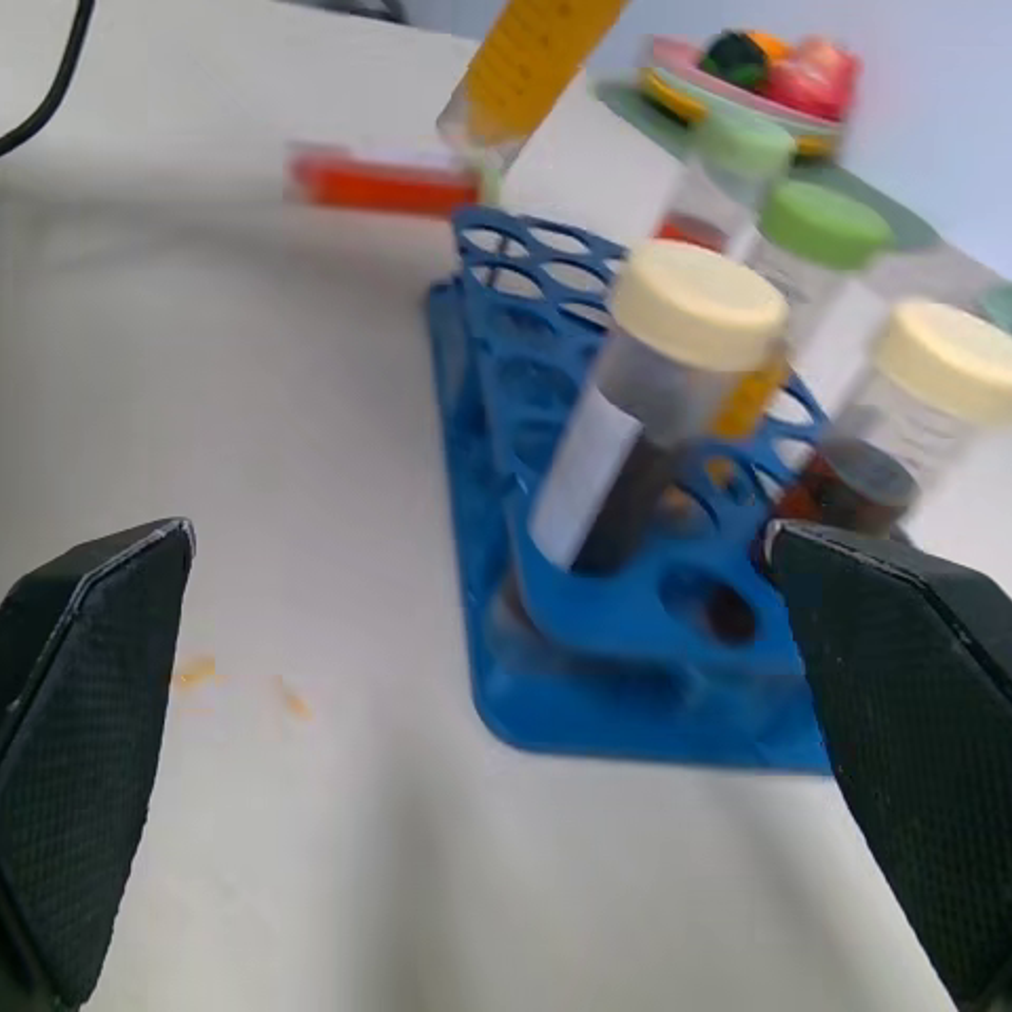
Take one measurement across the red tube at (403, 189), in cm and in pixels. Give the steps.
Physical size ~ 10.2 cm
Edges: (289, 170), (474, 201)
Size in pixels = sqrt((474 - 289)**2 + (201 - 170)**2) = 188 px
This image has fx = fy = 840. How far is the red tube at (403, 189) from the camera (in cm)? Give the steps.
Depth = focal length * physical size / size in pixels = 840 * 10.2 / 188 = 45.6 cm
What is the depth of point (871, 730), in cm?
8.0
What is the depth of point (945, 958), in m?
0.07
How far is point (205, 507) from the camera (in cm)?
25.2
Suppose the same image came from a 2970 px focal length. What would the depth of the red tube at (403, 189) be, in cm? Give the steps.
Depth = focal length * physical size / size in pixels = 2970 * 10.2 / 188 = 161.1 cm
